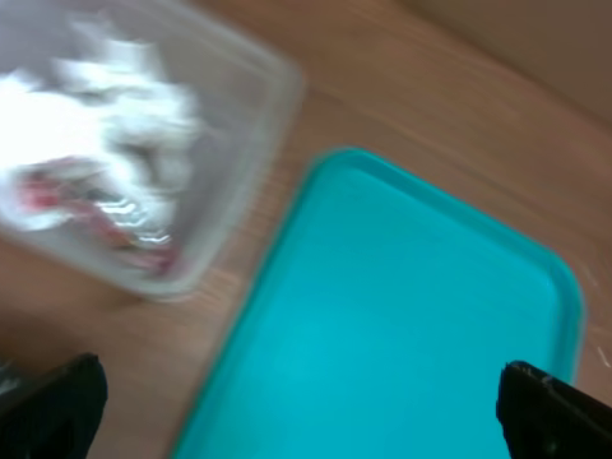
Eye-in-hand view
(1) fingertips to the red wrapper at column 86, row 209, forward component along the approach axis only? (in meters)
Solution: The red wrapper at column 86, row 209: 0.198 m.
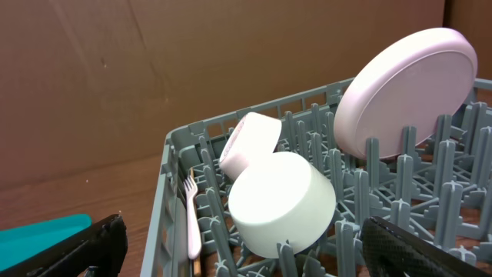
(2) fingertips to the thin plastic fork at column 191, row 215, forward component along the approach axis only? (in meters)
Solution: The thin plastic fork at column 191, row 215: 0.189 m.
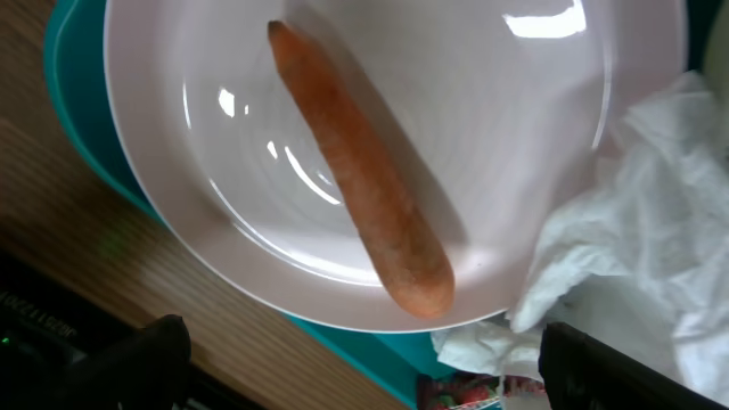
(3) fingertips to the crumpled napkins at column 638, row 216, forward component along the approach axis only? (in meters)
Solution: The crumpled napkins at column 638, row 216: 0.032 m.
